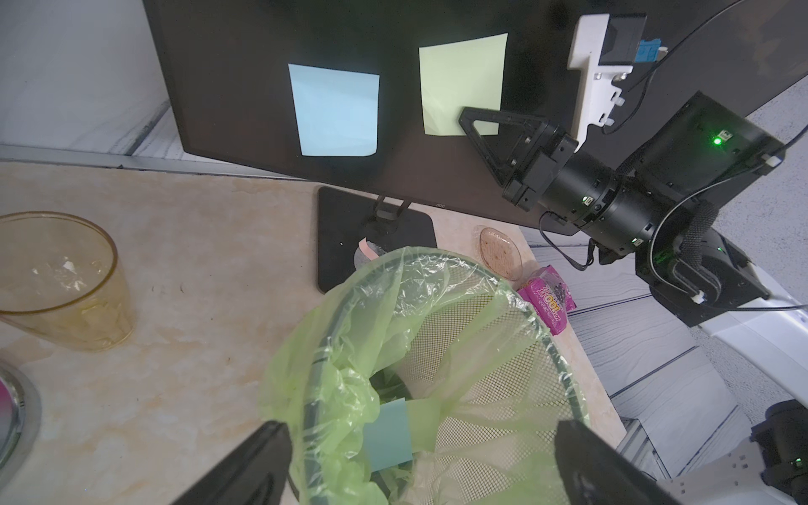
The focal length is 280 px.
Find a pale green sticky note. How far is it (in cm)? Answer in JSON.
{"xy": [458, 78], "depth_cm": 25.0}
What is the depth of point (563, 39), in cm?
24.3
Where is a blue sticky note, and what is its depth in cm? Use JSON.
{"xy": [336, 114], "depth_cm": 27.0}
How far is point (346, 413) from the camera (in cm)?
16.7
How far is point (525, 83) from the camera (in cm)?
27.2
